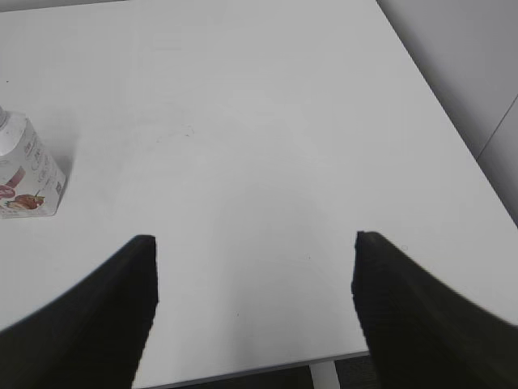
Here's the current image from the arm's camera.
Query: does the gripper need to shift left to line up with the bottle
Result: Yep
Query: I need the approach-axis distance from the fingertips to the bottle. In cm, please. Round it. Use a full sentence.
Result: Along the gripper's pointing direction, the bottle lies ahead of the fingertips by 27 centimetres.
